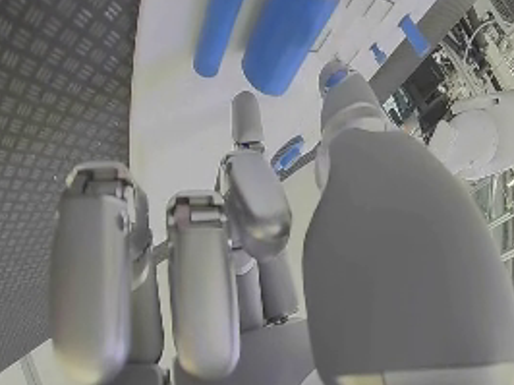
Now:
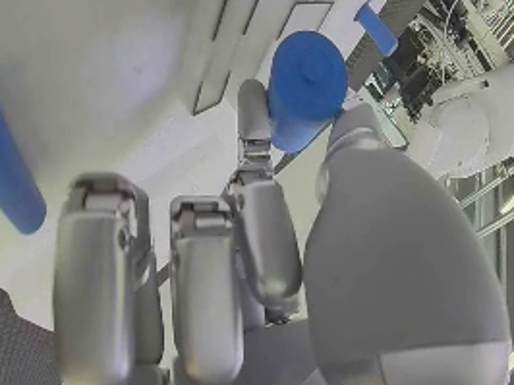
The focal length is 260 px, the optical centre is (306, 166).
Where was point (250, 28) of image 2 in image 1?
[346, 6]
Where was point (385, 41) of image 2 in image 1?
[418, 45]
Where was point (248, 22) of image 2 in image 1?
[347, 1]
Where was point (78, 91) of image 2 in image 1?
[254, 4]
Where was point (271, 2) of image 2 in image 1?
out of view
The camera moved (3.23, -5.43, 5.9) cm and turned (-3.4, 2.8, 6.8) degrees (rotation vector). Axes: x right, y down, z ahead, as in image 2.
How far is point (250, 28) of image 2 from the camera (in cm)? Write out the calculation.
Match in image 1: (346, 6)
Lens distortion: too large to triangulate
Estimated depth ~ 10.2 cm
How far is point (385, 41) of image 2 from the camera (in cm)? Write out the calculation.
Match in image 1: (418, 45)
Lens distortion: too large to triangulate
Estimated depth ~ 20.7 cm
